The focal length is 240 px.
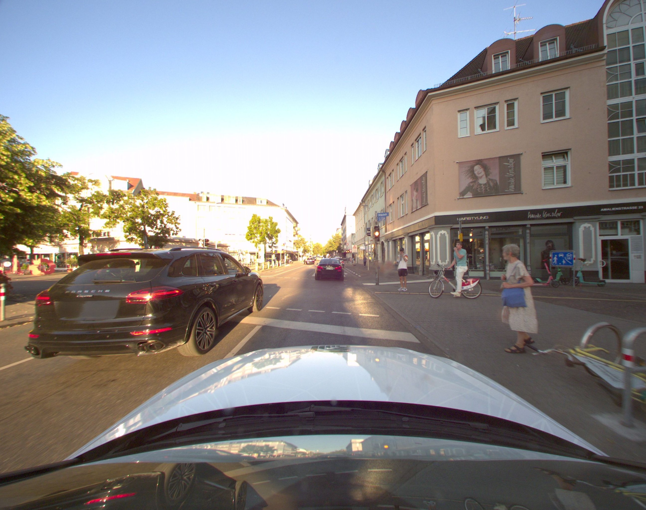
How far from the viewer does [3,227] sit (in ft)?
30.2

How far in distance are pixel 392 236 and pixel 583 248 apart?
13.5 metres

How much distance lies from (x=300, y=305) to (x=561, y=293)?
9195 millimetres

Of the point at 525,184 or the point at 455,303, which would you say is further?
the point at 525,184

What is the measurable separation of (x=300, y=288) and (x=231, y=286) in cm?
667

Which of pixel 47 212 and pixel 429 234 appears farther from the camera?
pixel 429 234

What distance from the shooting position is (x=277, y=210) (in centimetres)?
7320

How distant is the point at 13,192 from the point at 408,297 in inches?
604

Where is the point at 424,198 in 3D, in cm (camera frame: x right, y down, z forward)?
(639, -354, 1586)

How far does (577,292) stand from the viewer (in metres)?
8.75

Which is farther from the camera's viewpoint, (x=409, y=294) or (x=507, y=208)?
(x=507, y=208)

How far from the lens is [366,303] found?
7563 mm

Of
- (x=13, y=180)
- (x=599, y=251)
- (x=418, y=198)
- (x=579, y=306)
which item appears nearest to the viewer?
(x=579, y=306)

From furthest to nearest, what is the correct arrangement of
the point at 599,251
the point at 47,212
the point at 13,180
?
the point at 599,251
the point at 47,212
the point at 13,180

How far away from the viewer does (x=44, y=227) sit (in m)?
10.0

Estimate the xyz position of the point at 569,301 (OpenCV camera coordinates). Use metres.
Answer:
(7.13, 1.40, 7.13)

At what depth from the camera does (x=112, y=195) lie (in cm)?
2696

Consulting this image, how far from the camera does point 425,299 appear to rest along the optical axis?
804 centimetres

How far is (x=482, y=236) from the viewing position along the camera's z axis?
45.3ft

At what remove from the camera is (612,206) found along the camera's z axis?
1155 centimetres

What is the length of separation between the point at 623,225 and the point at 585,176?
2.99m

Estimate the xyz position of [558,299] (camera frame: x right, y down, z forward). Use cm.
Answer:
(720, 142, 754)

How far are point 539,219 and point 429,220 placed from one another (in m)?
5.33
